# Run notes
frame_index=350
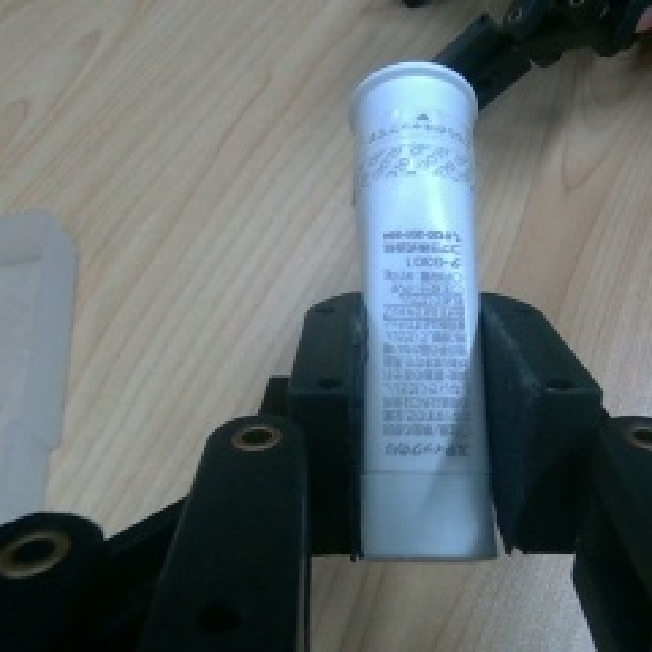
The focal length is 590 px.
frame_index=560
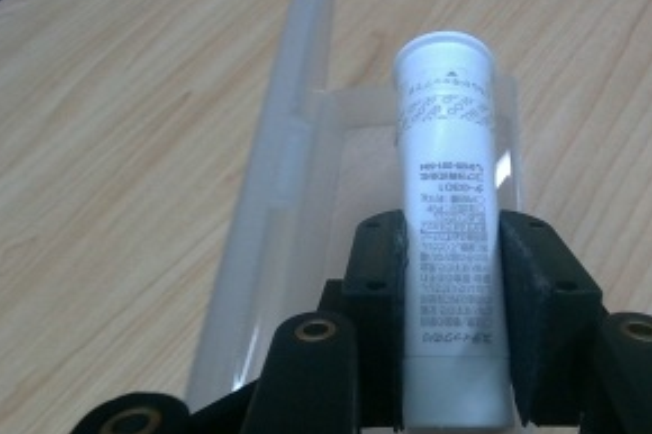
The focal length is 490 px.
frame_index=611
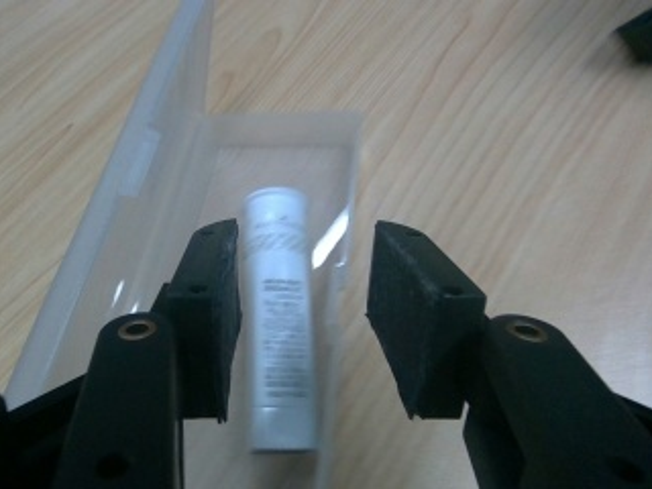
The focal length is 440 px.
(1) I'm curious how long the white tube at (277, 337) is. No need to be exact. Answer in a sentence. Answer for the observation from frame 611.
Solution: I'd say 0.08 meters.
